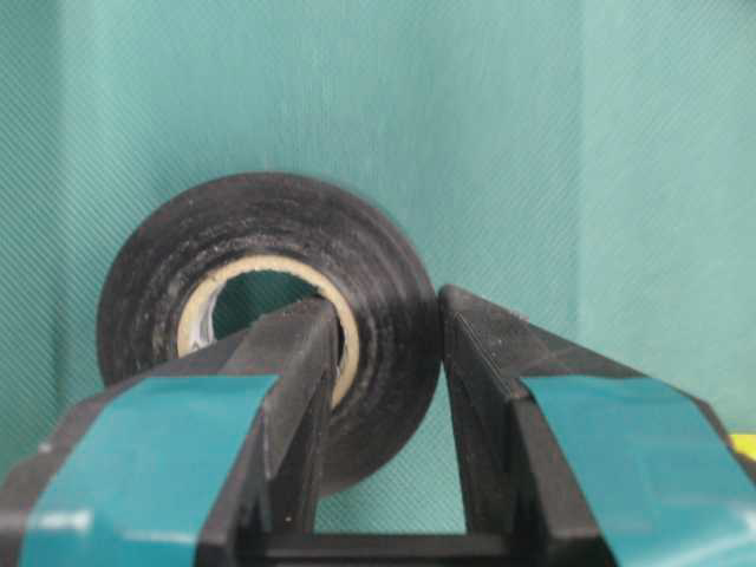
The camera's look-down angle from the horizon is 85°.
